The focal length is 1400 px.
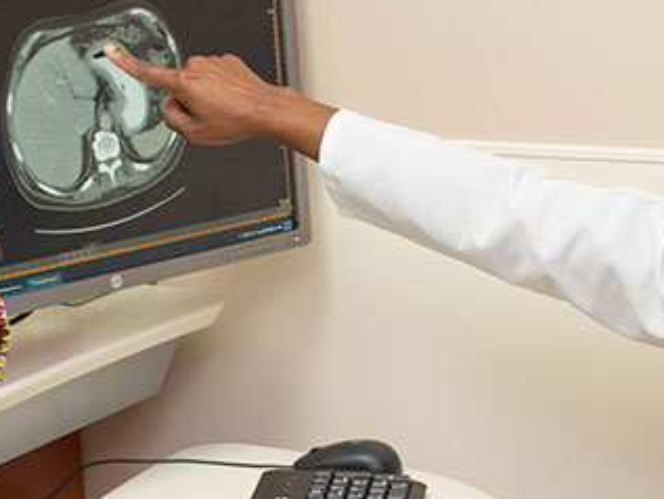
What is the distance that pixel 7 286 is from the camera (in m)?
1.58

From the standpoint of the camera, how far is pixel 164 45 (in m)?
1.71

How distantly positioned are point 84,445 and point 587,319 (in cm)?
89

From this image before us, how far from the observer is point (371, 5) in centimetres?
185

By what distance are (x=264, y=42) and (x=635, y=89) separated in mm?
465

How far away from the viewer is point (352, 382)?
6.49 ft

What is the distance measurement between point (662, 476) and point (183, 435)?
2.44 ft

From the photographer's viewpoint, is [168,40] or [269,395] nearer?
[168,40]

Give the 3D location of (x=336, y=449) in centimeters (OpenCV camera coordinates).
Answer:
(0, 23, 162)

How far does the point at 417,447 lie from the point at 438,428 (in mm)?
47

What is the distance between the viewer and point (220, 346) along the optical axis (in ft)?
6.82

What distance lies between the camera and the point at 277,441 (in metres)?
2.06

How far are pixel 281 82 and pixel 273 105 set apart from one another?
0.30 metres

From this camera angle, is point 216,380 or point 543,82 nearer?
point 543,82

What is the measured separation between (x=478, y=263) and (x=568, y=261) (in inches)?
4.0

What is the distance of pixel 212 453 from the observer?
5.82 feet

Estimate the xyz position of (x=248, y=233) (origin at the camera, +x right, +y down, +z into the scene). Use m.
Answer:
(-0.11, -0.02, 1.82)

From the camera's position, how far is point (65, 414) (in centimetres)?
187

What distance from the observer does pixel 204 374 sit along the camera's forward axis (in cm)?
211

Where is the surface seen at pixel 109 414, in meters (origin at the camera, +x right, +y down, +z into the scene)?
(-0.32, 0.24, 2.03)

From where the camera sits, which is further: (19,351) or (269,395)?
(269,395)
